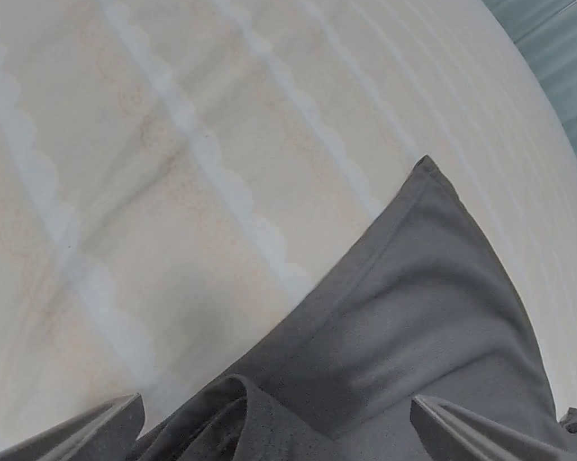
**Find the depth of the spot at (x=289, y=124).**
17.4 centimeters

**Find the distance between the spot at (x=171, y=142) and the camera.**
13.7 centimeters

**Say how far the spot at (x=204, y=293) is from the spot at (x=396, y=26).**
35.8 centimeters

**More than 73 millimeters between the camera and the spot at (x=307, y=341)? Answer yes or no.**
yes

